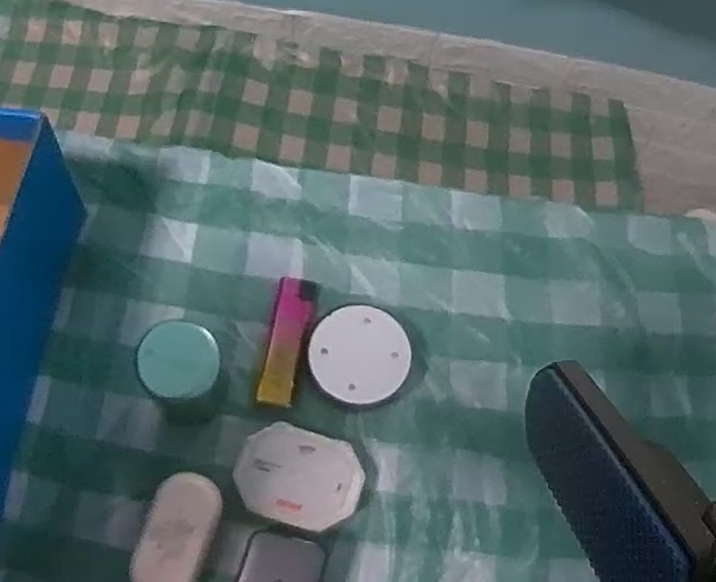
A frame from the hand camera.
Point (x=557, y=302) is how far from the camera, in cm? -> Close to 43.8cm.
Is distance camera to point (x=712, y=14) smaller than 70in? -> yes
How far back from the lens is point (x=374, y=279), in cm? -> Roughly 43.0cm.
